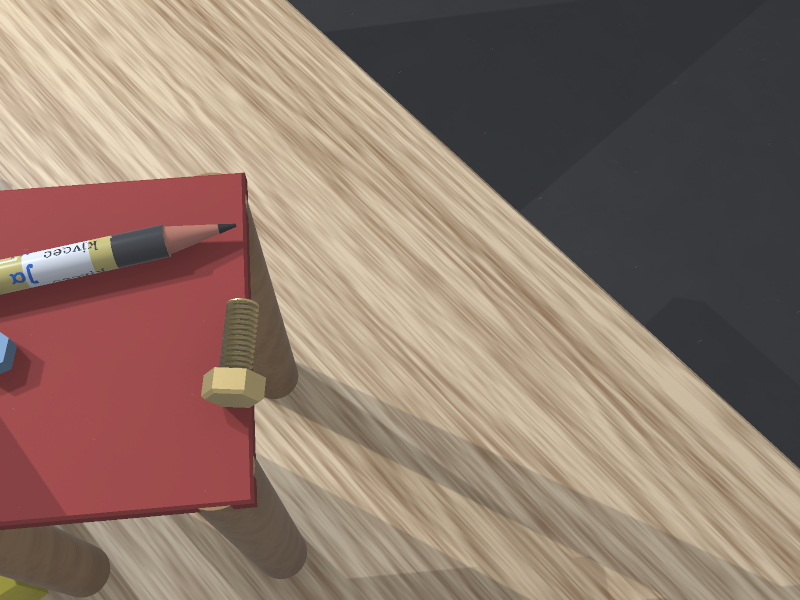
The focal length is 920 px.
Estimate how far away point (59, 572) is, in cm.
36.6
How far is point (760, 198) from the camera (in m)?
1.264
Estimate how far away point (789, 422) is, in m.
1.141
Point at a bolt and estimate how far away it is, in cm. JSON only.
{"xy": [236, 360], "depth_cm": 26.1}
